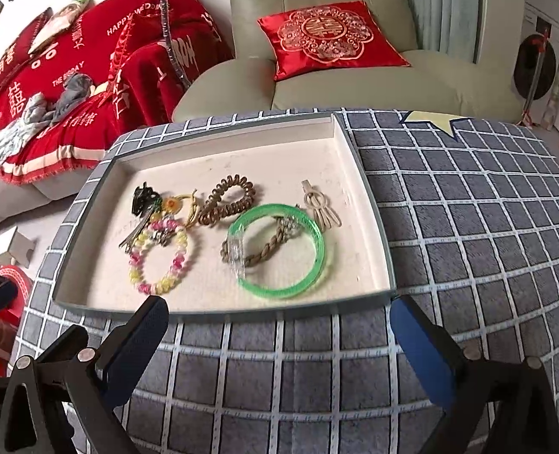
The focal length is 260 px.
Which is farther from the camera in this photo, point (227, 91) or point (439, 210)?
point (227, 91)

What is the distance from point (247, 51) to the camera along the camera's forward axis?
892mm

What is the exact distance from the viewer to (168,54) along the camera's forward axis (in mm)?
634

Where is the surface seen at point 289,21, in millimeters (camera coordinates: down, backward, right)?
(-693, -692, 34)

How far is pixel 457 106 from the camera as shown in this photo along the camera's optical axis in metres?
0.491

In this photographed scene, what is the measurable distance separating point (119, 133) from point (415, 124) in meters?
0.854

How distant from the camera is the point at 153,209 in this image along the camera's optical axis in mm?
253

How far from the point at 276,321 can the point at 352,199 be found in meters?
0.129

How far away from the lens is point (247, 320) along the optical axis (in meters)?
0.174

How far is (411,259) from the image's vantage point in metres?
0.193

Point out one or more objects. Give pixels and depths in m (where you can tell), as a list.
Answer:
- green bangle [320, 248]
- grey checked cloth [478, 231]: 0.196 m
- beige clip [322, 205]: 0.231 m
- red blanket [69, 68]
- braided brown bracelet [264, 254]
- brown coil hair tie [238, 188]

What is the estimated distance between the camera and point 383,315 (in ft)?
0.561

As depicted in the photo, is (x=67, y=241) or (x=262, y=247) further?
(x=67, y=241)

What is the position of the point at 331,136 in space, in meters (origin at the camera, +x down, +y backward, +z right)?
(-0.107, -0.295, 0.061)

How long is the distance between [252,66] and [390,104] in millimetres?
458

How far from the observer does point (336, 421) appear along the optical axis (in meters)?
0.132

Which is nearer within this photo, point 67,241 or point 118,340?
point 118,340

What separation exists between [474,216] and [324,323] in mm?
180
